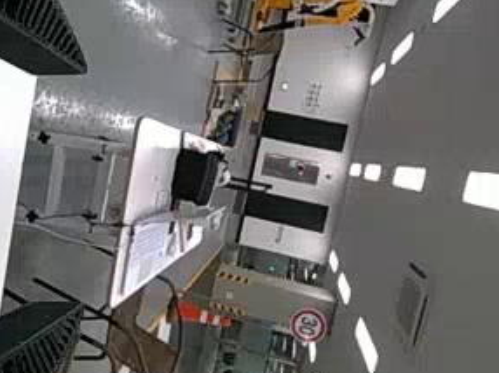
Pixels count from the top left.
The round red-rimmed sign: how wide?
=> 0.44 metres
Tell me the distance from the camera to the round red-rimmed sign.
=> 4.80 metres
